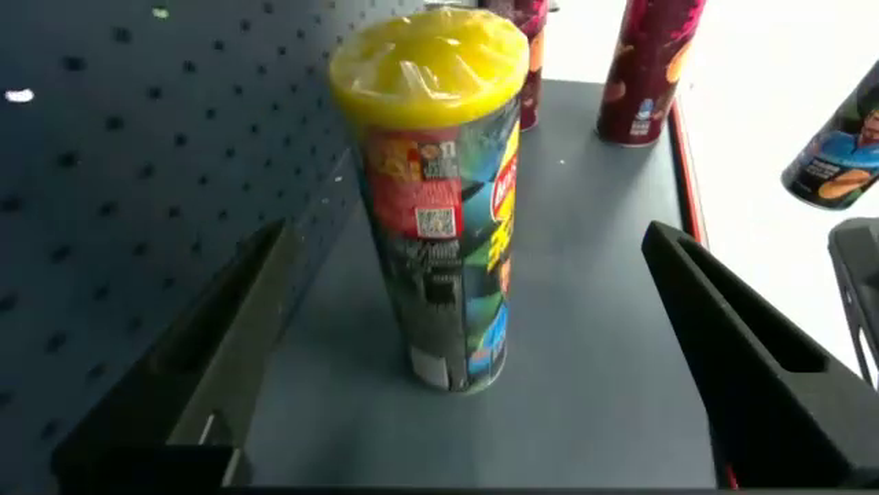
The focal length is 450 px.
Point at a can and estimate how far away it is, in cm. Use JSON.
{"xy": [657, 29], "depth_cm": 37.3}
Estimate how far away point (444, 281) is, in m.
0.203
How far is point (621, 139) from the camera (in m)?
0.449
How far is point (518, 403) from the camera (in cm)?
28.2
